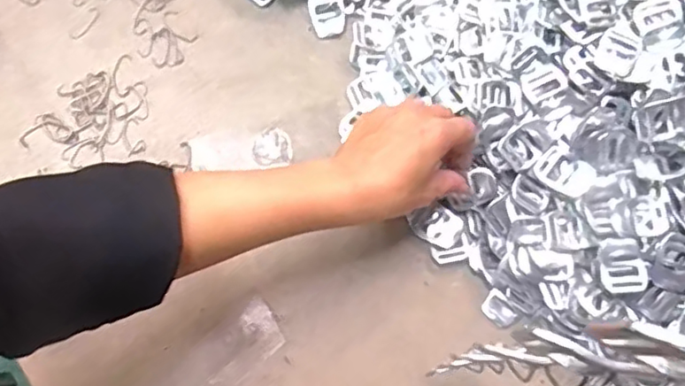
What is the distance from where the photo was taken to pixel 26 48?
52.0 cm

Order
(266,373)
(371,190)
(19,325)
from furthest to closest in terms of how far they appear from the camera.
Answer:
(266,373), (371,190), (19,325)

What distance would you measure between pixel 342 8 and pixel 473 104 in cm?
14.9

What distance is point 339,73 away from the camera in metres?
0.522

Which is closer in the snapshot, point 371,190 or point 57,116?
point 371,190

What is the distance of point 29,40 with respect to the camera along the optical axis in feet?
1.710

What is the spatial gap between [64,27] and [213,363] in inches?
12.46

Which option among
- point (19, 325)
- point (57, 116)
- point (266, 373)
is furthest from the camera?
point (57, 116)

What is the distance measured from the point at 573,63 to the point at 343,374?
28.5cm

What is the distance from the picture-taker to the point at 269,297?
468mm

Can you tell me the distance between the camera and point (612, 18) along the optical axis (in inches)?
18.04

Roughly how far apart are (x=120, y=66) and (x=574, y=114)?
36.8 centimetres

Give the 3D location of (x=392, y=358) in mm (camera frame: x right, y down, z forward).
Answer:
(37, 123, 457)

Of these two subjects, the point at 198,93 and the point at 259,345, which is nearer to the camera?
the point at 259,345

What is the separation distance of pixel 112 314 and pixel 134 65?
25.8 cm

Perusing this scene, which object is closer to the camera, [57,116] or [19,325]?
[19,325]

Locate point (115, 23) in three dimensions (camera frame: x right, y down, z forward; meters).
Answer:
(-0.199, -0.149, 0.526)

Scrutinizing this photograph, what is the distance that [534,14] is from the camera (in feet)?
1.574

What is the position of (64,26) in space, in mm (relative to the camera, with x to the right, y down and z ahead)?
(-243, -146, 522)

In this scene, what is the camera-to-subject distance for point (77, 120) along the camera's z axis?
498 mm

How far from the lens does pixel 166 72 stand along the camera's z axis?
516mm

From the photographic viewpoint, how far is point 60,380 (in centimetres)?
44.5

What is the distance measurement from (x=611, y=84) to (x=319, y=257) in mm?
250
